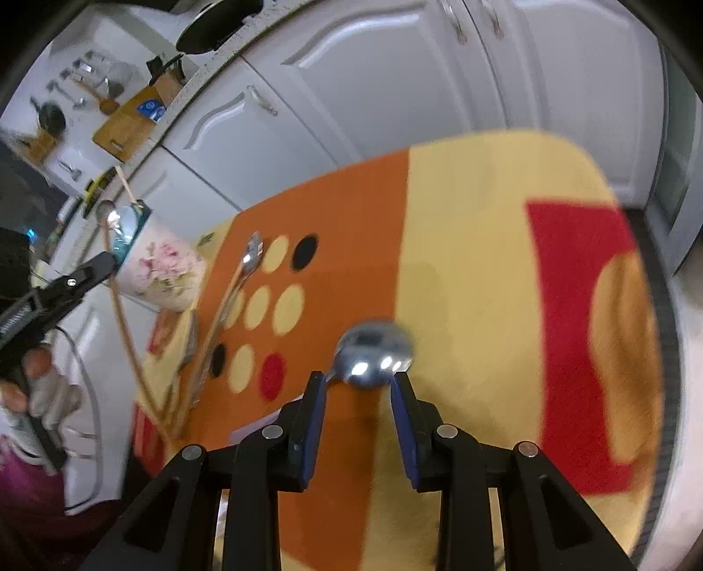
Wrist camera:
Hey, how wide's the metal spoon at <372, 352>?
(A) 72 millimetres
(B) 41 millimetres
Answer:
B
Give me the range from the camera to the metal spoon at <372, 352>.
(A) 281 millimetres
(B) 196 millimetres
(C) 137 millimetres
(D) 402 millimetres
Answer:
C
